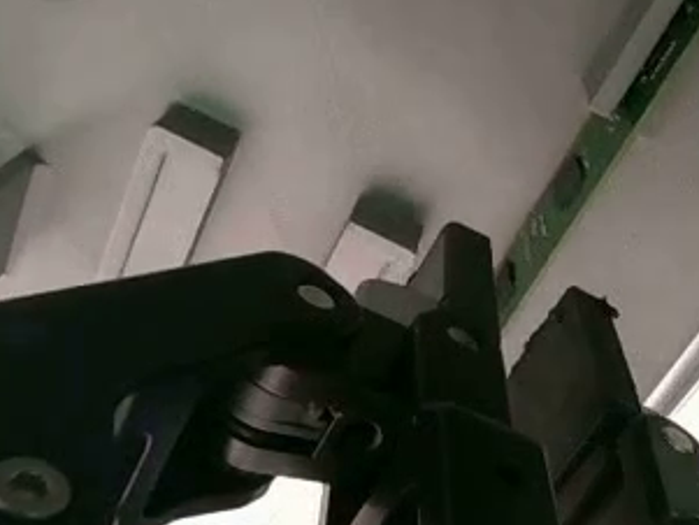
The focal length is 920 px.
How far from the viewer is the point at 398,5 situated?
197mm

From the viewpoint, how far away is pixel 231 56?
0.208 m

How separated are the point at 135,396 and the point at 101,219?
0.148m

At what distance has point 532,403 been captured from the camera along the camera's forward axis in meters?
0.143

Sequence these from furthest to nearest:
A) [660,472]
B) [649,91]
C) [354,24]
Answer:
[354,24] > [649,91] > [660,472]

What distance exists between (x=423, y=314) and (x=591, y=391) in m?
0.028

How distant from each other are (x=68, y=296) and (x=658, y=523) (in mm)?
69

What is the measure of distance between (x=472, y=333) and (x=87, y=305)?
0.050m

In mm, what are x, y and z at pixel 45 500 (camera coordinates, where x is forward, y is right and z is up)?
(73, -24, -19)

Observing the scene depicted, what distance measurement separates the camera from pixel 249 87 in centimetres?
21.0

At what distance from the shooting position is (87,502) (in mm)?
74

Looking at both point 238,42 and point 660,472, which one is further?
point 238,42

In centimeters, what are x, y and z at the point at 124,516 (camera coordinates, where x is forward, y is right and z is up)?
(9.3, -2.2, -2.5)

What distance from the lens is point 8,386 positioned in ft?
0.274

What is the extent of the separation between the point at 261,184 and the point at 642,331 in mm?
98

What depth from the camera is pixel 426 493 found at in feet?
0.287

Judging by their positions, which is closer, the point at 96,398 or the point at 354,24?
the point at 96,398

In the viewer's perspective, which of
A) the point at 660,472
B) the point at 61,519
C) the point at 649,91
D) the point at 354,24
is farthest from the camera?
the point at 354,24

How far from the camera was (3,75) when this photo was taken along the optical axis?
21.9 centimetres

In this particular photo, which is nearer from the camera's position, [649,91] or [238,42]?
[649,91]

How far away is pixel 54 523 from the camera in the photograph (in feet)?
0.234

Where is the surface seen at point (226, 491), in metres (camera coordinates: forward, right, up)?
(0.107, -0.014, -0.027)

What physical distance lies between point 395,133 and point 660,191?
6.1 cm
